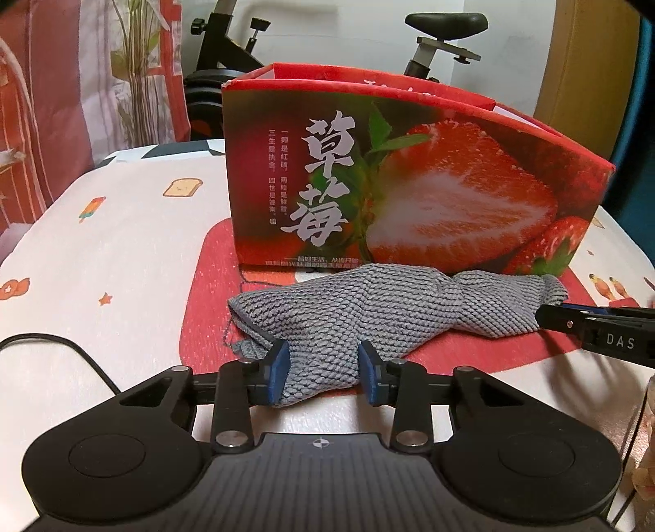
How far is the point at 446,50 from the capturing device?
26.22 inches

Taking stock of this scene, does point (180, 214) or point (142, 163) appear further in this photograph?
point (142, 163)

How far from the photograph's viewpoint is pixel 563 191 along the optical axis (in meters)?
0.18

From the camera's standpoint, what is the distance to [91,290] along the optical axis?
7.55 inches

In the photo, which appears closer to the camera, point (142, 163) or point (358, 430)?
point (358, 430)

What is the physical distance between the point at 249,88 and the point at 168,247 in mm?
155

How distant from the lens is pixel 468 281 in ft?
0.66

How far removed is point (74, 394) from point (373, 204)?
22.6 centimetres

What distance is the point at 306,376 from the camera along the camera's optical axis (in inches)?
5.53

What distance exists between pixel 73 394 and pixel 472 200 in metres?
0.29

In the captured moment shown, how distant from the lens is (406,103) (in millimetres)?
143

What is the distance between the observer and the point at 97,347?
0.523ft

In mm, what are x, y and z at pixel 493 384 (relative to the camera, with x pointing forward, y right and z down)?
(81, 53, 33)

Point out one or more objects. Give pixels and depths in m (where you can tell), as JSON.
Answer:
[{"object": "red strawberry box", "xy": [409, 184], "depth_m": 0.177}, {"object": "white cover", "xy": [122, 245], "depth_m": 0.232}, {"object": "red-striped curtain", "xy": [25, 123]}, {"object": "grey knitted cloth", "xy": [388, 306], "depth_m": 0.171}, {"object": "black cable", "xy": [49, 336]}]

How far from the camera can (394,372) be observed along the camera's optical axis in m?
0.10

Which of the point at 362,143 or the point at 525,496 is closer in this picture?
the point at 525,496

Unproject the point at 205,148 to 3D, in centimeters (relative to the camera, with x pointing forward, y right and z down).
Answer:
(41.0, -17.6, -19.3)
